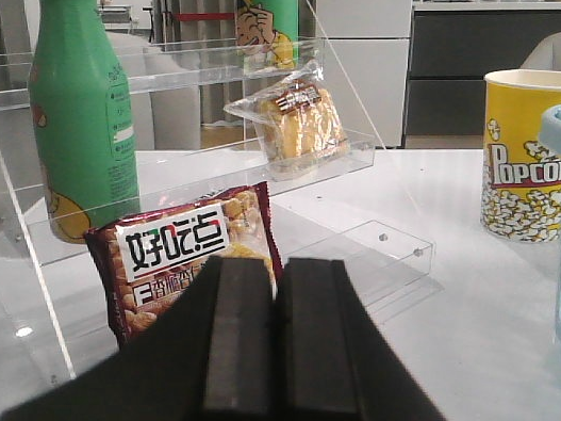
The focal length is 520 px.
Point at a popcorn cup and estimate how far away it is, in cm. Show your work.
Pixel: (530, 152)
Edge pixels: (536, 242), (547, 70)
Apparent size = sqrt((547 - 536)**2 + (242 - 70)**2) = 172 px
True size ~ 19.8 cm
Distance from the camera = focal length * true size / apparent size = 520 * 19.8 / 172 = 59.9 cm
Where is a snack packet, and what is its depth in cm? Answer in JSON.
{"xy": [184, 260], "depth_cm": 36.3}
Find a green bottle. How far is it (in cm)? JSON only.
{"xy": [82, 103], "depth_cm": 34.4}
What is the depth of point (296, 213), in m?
0.674
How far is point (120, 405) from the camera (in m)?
0.065
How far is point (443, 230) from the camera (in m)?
0.622
